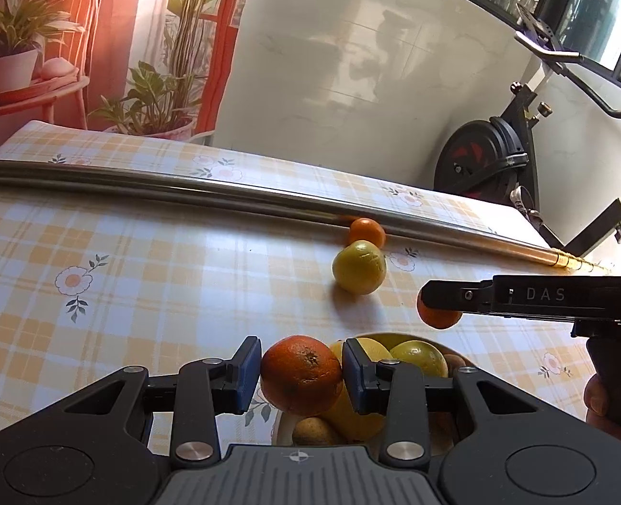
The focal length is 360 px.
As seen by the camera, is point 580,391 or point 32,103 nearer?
point 580,391

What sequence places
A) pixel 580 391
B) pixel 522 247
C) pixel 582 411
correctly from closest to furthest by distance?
pixel 582 411 < pixel 580 391 < pixel 522 247

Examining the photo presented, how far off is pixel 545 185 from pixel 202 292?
4.705ft

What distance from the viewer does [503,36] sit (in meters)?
1.21

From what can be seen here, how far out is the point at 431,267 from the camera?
0.39m

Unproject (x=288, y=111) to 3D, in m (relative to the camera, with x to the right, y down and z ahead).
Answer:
(-0.086, -0.571, 1.377)

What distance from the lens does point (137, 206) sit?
1.046ft

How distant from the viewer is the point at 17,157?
12.52 inches

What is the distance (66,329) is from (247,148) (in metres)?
1.35

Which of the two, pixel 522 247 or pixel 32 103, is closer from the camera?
pixel 522 247

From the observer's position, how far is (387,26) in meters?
1.19

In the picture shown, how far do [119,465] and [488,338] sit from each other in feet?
1.18

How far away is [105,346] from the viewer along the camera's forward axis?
0.21m

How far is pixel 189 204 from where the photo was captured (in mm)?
339

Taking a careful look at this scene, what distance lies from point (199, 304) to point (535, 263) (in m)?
0.50

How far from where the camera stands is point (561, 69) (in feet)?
2.92

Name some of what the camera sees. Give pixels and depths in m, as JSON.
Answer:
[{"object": "orange", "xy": [302, 375], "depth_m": 0.126}, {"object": "steel pole", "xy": [163, 186], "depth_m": 0.323}, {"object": "checked bench", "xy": [124, 272], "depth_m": 0.257}]

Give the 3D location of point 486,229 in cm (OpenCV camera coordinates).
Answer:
(28.1, -3.7, 52.6)
